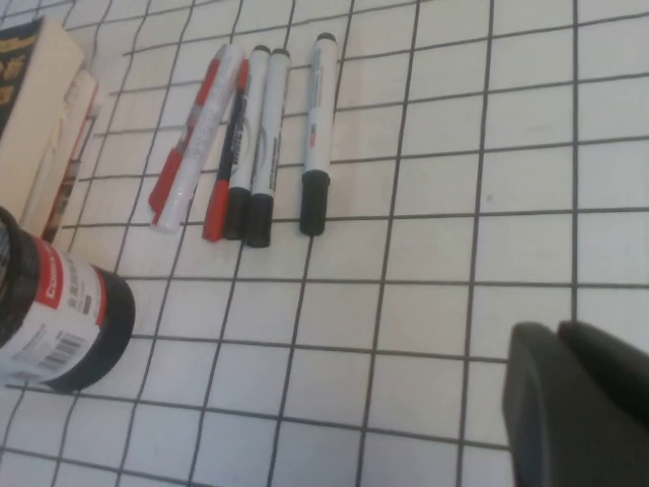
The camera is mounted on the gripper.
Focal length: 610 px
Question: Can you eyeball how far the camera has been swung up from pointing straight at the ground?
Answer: 34°.

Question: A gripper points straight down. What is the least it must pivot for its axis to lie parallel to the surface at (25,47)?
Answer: 85°.

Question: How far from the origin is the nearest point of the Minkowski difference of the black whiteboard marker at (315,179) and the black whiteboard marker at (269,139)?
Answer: 1.9 cm.

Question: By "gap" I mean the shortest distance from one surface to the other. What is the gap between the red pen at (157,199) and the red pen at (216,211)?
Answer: 2.1 cm.

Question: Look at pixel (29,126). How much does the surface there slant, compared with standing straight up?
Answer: 2°.

